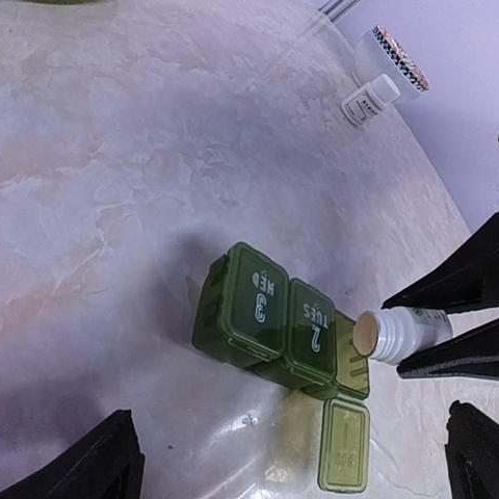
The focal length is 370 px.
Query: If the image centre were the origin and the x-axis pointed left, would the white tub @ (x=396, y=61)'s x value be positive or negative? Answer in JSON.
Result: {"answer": "negative"}
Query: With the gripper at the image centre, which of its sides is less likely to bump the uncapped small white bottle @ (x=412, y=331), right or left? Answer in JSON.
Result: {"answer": "left"}
